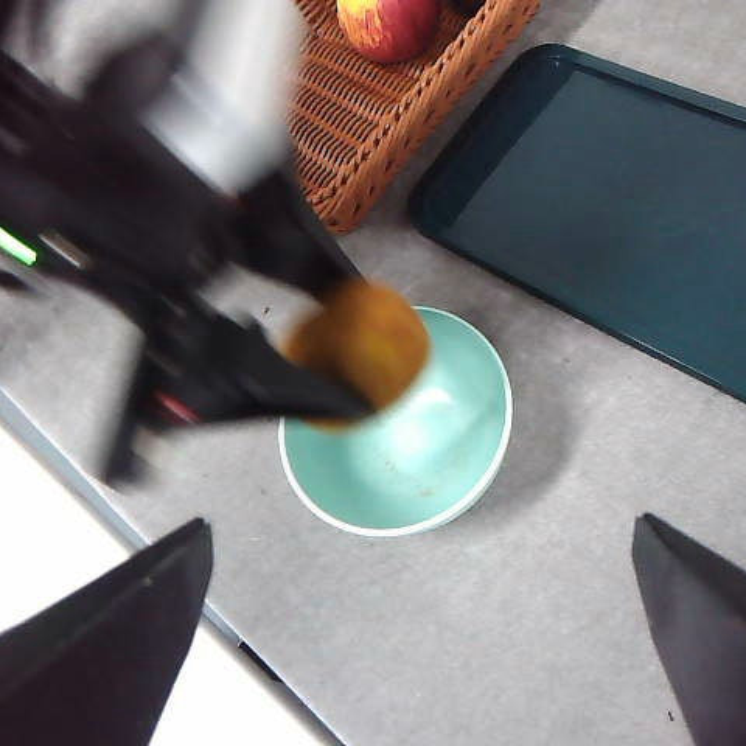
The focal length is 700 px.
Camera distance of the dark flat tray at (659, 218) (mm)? approximately 408 millimeters
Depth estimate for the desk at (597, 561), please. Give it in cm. approximately 34.6 centimeters
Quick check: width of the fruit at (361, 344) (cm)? approximately 4.9 centimeters
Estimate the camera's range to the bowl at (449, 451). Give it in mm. approximately 389 millimeters
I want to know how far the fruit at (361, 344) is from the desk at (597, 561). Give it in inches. approximately 6.7 inches
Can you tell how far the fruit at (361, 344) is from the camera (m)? approximately 0.270 meters
